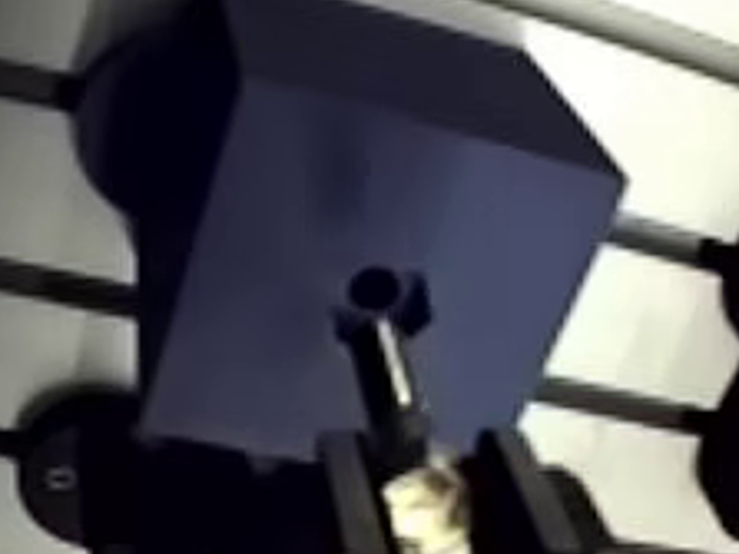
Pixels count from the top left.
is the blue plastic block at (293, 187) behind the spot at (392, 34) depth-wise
no
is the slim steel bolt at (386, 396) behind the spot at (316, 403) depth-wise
no
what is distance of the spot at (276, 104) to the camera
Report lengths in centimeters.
roughly 21.5 cm
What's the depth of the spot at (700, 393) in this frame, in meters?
roughly 0.351 m
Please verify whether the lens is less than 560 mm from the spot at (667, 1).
yes
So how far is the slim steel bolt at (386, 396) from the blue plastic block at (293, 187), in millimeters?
roughly 49 mm
